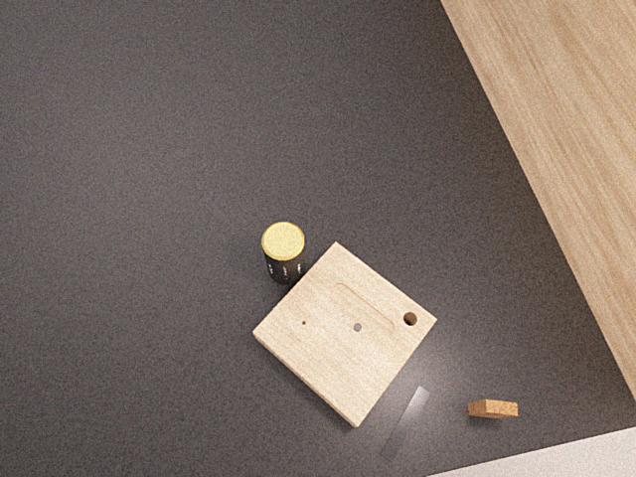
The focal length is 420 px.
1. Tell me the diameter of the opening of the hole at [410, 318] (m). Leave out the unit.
0.024
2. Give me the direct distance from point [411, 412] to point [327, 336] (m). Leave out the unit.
0.176
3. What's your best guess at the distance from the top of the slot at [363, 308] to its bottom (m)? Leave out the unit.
0.006
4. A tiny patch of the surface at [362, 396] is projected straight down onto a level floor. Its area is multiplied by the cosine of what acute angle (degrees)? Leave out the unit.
0
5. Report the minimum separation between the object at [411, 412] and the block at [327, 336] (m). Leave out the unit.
0.041
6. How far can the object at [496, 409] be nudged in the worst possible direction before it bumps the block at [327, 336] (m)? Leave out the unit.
0.115
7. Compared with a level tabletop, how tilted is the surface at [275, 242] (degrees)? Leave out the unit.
0
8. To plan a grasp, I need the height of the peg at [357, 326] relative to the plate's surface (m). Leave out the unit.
0.007
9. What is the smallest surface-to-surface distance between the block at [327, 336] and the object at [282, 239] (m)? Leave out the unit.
0.012
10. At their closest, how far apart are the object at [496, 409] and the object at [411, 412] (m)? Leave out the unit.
0.061
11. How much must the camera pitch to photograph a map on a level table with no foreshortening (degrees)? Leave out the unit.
26
